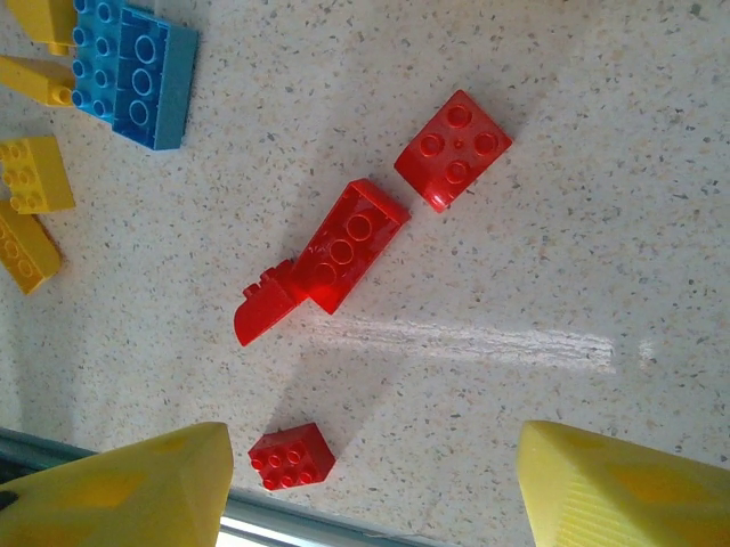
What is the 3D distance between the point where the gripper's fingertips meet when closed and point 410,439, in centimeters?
18.9

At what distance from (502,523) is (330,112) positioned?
254 mm

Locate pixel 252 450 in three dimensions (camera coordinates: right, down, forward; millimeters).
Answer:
(-76, 115, 295)

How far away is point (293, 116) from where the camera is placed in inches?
9.09

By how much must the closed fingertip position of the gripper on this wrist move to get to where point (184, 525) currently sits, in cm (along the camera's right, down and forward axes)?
(-3.1, 0.5, -2.2)

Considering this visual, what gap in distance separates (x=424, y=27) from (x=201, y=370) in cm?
25.6

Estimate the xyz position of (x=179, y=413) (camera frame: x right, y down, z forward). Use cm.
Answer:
(-14.2, 10.3, 33.7)

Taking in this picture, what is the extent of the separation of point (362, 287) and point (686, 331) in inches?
6.10

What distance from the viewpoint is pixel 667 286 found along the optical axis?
0.195m

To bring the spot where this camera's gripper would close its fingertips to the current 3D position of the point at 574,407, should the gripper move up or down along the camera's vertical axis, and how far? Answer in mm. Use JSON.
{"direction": "down", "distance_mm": 32}

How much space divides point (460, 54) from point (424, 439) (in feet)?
0.679

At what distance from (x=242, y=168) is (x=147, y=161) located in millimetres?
69

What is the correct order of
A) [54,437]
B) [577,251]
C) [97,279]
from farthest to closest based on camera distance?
[54,437]
[97,279]
[577,251]

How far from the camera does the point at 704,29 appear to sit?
0.537 feet

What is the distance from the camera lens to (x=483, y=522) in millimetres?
270

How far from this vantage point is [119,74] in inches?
9.15

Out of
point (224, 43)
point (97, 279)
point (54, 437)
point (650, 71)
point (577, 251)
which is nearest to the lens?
point (650, 71)

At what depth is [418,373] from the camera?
0.253 meters

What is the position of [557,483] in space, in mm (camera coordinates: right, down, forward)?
(32, 35, 75)

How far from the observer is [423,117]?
20.8 cm

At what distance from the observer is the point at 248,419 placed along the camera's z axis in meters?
0.313

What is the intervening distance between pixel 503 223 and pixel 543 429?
0.142 meters

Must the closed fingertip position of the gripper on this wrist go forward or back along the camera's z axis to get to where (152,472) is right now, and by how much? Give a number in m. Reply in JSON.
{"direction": "back", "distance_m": 0.025}

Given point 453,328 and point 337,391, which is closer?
point 453,328

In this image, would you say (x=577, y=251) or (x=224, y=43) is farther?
(x=224, y=43)

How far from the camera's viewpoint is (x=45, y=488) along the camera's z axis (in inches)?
2.52

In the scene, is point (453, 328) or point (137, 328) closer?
point (453, 328)
